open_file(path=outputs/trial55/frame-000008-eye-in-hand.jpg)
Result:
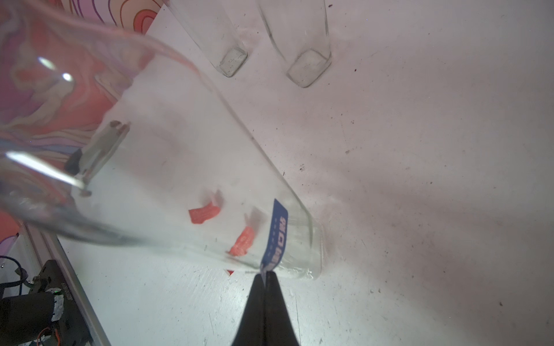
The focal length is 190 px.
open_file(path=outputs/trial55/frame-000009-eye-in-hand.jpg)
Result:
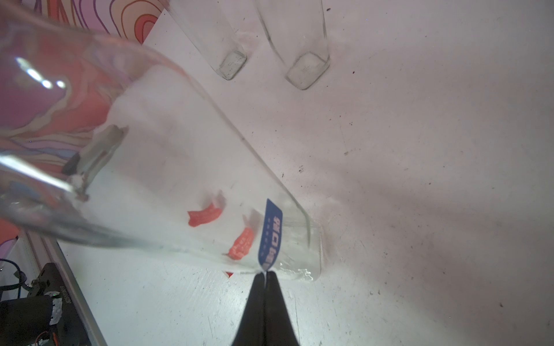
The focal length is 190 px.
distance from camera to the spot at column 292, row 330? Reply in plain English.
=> 6.2 centimetres from the camera.
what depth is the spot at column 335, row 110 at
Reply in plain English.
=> Around 24.3 centimetres.
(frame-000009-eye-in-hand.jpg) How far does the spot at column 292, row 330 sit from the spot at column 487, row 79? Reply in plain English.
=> Straight line: 27.5 centimetres.
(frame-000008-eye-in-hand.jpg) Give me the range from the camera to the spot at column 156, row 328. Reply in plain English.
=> The spot at column 156, row 328 sits about 25.0 centimetres away.
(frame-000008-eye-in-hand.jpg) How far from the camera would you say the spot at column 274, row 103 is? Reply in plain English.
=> Roughly 28.4 centimetres from the viewpoint.
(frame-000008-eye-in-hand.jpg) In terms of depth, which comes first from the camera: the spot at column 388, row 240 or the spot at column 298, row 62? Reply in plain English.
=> The spot at column 388, row 240, it seems.
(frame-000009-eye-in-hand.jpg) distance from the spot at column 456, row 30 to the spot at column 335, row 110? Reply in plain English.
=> 14.7 centimetres
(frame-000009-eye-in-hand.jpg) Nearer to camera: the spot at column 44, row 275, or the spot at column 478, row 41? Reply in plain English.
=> Looks like the spot at column 478, row 41.
